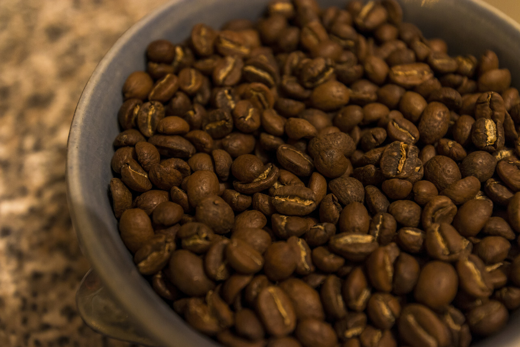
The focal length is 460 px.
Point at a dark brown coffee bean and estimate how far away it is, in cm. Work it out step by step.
Location: (276, 311)
Edges: (265, 287), (286, 334)
Size in the image = √((286 − 265)² + (334 − 287)²) = 51 px
True size ≈ 1.0 cm
Depth = focal length × true size / size in the image = 460 × 1.0 / 51 = 9.0 cm
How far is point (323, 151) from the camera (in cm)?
11.9
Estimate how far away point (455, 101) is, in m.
0.129
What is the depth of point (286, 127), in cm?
12.7
